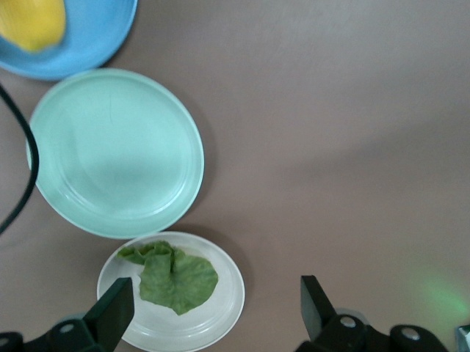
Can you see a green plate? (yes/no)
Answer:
yes
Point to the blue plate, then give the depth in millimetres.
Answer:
x=95, y=45, 300 mm
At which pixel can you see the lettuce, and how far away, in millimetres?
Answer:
x=170, y=275, 378 mm
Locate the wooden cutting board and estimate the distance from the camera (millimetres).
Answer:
wooden cutting board not found
